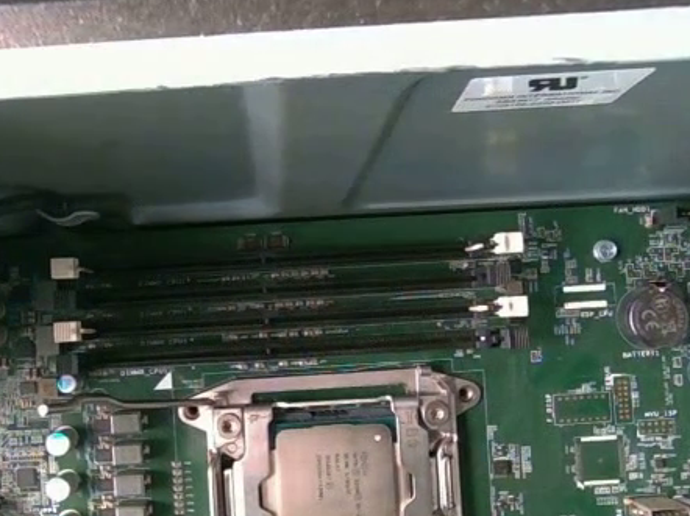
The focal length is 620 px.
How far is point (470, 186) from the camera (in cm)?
18.5
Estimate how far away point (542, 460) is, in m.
0.21
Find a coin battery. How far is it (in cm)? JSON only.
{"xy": [651, 317], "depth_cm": 20.8}
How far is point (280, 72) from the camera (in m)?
0.07
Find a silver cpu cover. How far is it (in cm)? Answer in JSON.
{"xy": [230, 474], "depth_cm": 20.6}
